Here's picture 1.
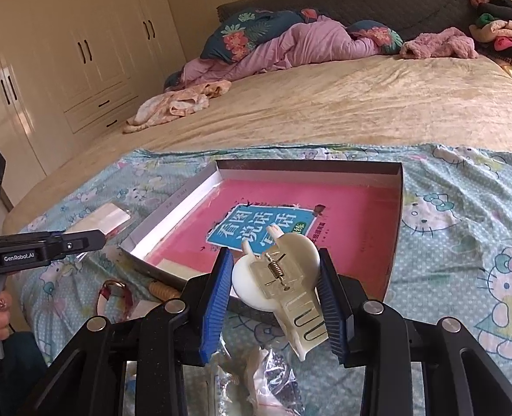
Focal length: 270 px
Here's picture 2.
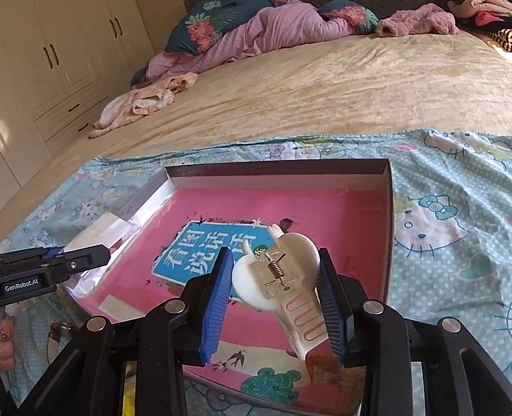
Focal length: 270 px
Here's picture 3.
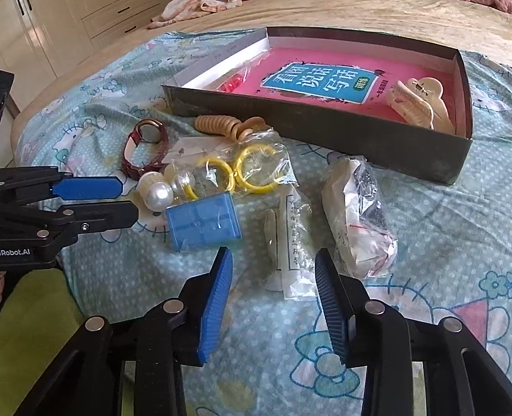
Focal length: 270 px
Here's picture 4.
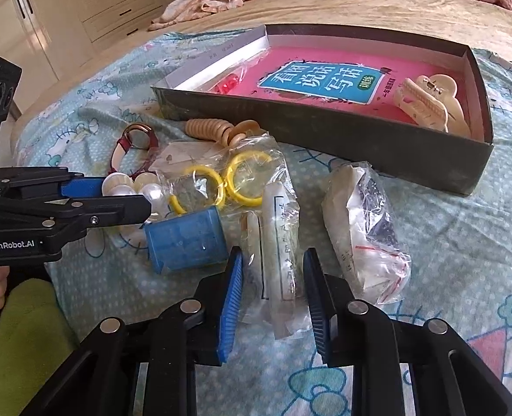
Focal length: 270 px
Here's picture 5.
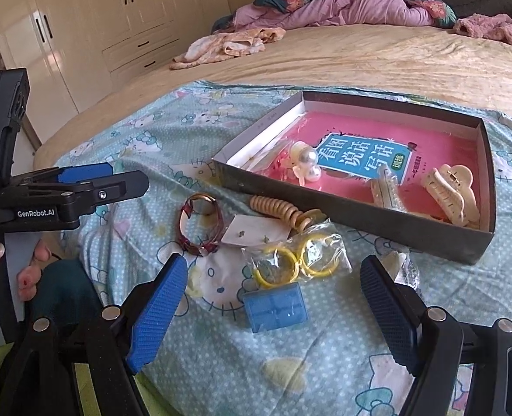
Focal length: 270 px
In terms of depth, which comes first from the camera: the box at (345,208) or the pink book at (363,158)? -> The box, it seems.
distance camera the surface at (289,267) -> I'd estimate 21.7 cm.
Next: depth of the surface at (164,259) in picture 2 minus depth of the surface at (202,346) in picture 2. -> The surface at (164,259) in picture 2 is 20.5 cm farther back.
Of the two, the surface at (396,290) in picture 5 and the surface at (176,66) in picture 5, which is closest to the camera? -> The surface at (396,290) in picture 5 is nearer the lens.
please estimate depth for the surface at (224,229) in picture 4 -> Maybe 16.5 cm.
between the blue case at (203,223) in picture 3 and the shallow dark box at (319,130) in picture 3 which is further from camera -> The shallow dark box, by depth.
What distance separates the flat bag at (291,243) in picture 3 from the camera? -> It's 15.0 cm away.
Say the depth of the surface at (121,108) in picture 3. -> Depth: 34.0 cm.
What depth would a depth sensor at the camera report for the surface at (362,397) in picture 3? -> Somewhere near 10.0 cm.
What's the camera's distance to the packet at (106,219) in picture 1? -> Maybe 24.9 cm.
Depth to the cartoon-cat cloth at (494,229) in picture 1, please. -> The camera is 20.3 cm from the cartoon-cat cloth at (494,229) in picture 1.
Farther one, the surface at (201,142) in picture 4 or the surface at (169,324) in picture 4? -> The surface at (201,142) in picture 4 is more distant.
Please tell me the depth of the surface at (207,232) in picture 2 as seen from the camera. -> Close to 28.7 cm.
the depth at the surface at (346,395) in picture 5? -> That's 14.5 cm.
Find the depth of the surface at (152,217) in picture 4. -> The depth is 17.3 cm.
